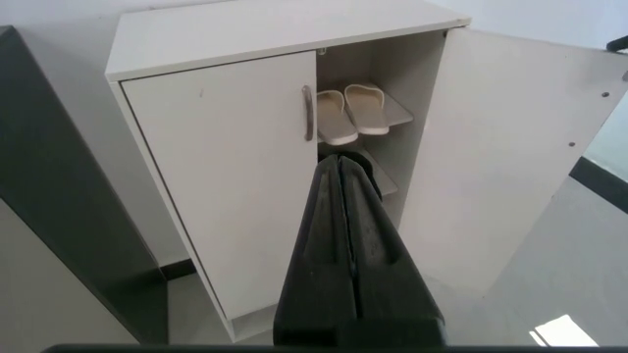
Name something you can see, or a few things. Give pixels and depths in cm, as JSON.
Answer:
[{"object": "white slippers", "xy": [358, 108], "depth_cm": 71.5}]

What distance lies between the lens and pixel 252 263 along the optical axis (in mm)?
742

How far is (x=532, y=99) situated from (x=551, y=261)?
0.828 metres

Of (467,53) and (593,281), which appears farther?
(593,281)

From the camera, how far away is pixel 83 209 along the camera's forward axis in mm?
634

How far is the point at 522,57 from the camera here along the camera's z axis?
1.865 ft

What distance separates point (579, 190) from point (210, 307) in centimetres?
155.2

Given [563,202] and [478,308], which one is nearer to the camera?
[478,308]

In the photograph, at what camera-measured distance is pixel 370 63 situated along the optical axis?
0.851 metres

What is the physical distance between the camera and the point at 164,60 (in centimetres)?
43.8

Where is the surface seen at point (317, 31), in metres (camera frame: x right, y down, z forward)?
(0.007, -0.236, 0.511)

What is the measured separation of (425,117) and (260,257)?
0.481 meters

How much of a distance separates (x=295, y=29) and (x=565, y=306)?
118.4 cm

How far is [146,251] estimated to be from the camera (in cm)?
92.2

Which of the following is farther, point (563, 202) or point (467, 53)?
point (563, 202)

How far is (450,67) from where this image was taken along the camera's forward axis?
62.5 cm

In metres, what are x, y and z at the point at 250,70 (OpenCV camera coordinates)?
(-0.091, -0.161, 0.471)

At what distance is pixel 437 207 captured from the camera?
81.8cm
